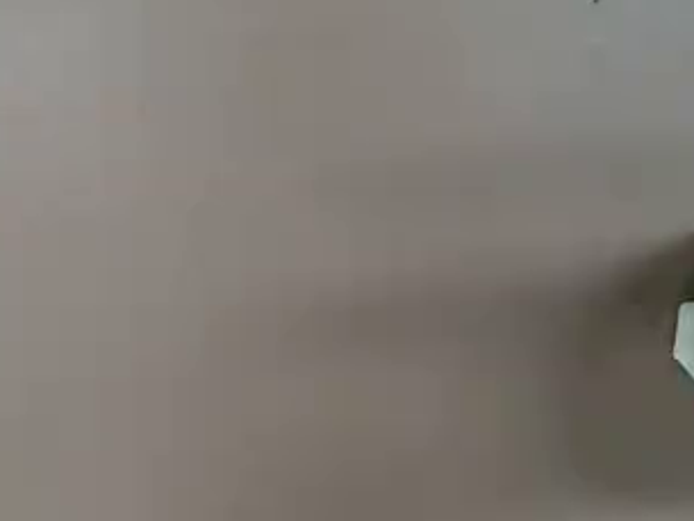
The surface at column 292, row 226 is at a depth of 568 mm.
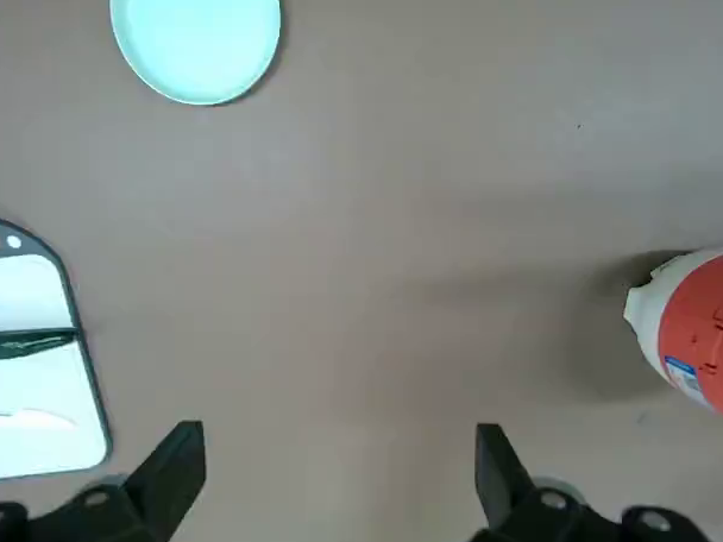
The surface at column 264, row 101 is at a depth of 516 mm.
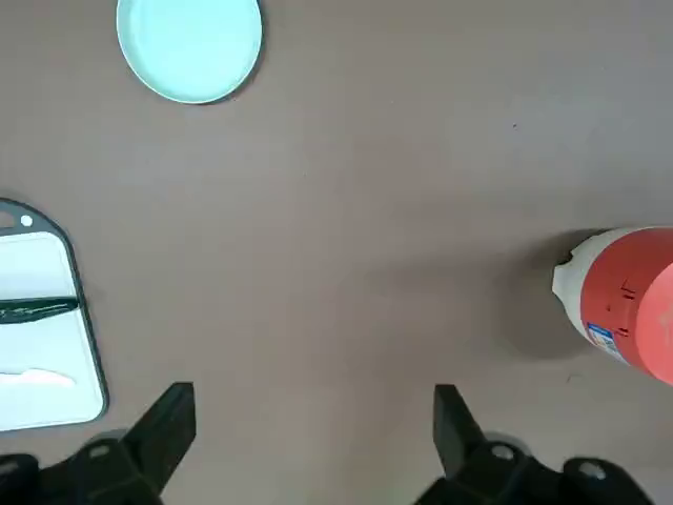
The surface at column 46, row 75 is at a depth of 519 mm.
